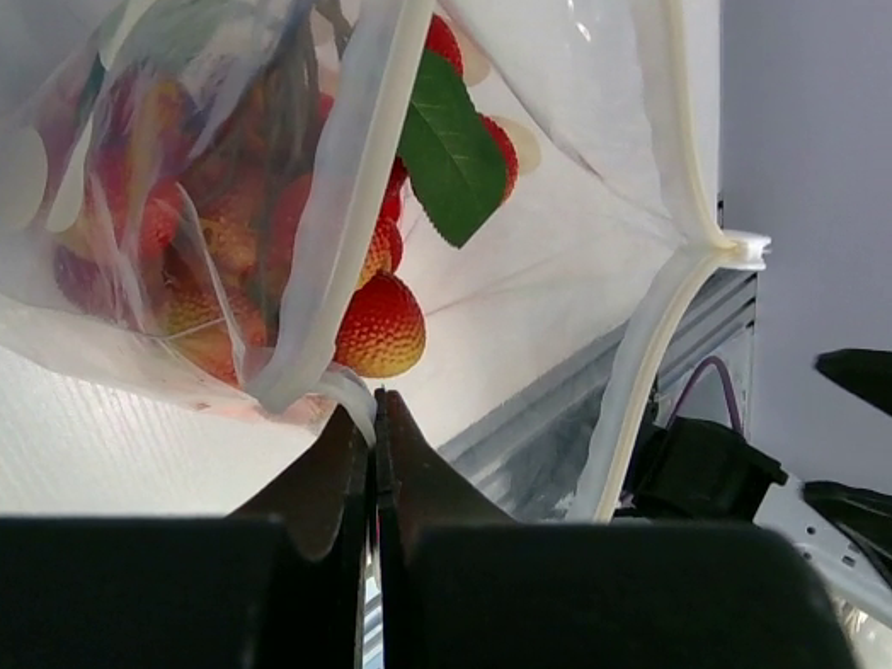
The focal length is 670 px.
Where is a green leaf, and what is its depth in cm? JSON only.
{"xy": [453, 159], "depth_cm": 18.3}
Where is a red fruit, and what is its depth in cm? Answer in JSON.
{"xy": [380, 336], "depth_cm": 20.6}
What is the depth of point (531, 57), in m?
0.46
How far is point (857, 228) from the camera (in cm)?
64.0
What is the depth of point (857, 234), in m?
0.64
